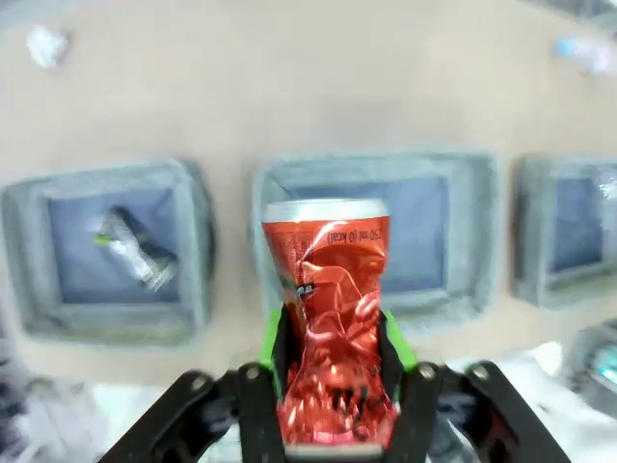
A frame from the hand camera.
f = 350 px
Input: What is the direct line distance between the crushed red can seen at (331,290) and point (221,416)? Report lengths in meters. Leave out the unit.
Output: 0.058
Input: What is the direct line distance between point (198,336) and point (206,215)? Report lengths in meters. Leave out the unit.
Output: 0.141
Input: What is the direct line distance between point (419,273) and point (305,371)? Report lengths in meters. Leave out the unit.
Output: 0.366
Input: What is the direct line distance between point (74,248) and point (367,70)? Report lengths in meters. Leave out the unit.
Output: 0.466
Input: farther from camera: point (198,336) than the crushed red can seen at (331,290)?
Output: yes
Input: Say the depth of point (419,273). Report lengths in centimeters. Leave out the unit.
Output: 46.1
